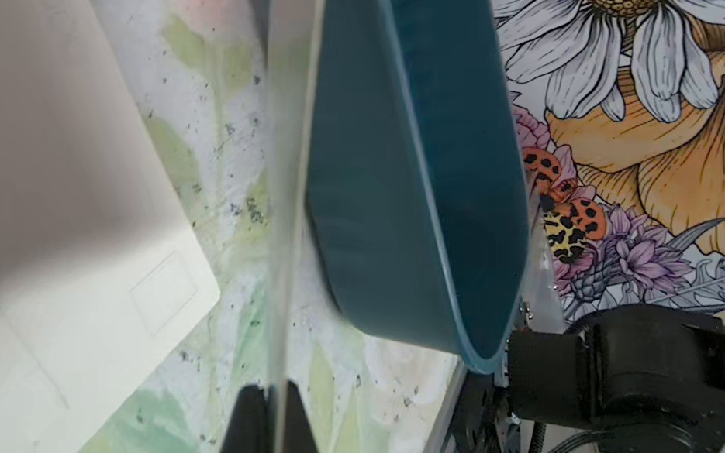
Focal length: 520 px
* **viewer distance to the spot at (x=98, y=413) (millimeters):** 152
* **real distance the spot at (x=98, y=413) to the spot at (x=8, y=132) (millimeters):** 79
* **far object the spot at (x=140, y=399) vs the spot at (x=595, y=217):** spot at (x=595, y=217)
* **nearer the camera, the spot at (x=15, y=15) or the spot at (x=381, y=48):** spot at (x=15, y=15)
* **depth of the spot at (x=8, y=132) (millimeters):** 123
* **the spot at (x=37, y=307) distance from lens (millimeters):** 133
